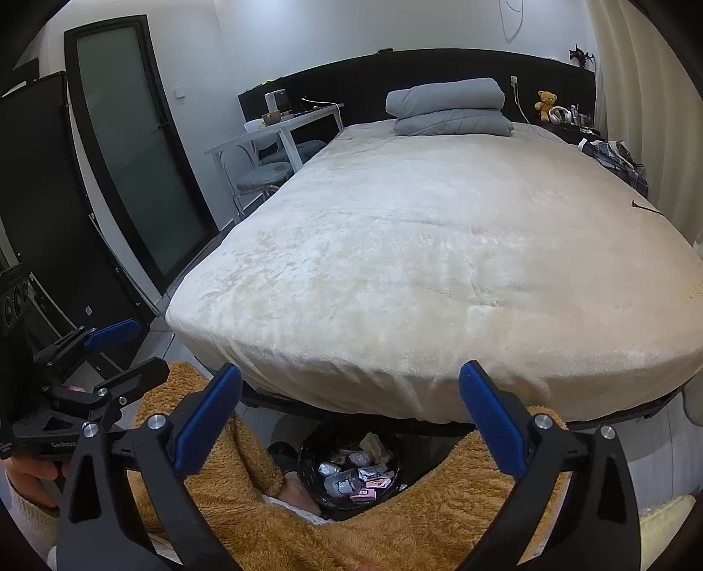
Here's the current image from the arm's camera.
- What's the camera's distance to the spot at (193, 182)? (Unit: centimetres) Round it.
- 159 cm.
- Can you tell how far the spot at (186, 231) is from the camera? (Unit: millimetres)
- Roughly 1625 mm.
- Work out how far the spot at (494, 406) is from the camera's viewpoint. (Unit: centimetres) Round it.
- Close to 8 cm.
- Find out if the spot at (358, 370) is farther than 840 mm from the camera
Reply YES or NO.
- NO
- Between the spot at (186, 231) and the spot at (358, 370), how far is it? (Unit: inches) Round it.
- Approximately 70 in.
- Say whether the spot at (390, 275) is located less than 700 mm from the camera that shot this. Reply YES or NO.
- YES
